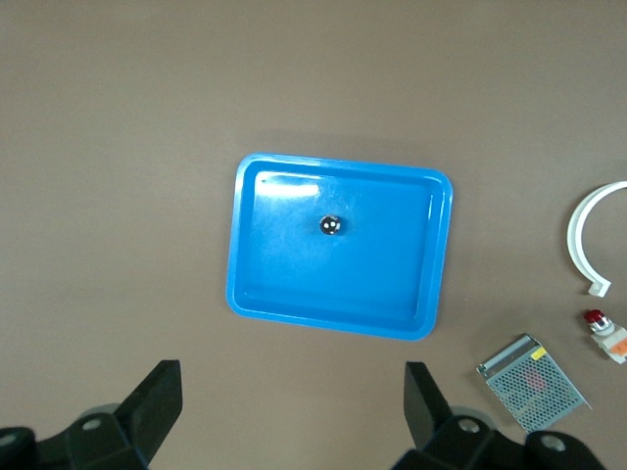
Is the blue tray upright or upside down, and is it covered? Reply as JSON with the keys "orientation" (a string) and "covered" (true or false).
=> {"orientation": "upright", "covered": false}
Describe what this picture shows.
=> A blue tray holding one small, shiny dark round object sits on a plain brownish surface, with a curved white piece, a perforated metal box and a small red-topped item to the right and dark gripper fingers at the bottom edge.
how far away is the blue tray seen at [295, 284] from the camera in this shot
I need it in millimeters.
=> 630
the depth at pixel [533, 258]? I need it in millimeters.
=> 588
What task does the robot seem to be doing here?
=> It seems to be handling small objects around a tray, perhaps sorting them or picking them up.
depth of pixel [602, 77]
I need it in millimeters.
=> 558
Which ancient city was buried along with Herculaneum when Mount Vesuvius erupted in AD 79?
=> Pompeii was buried in that eruption.
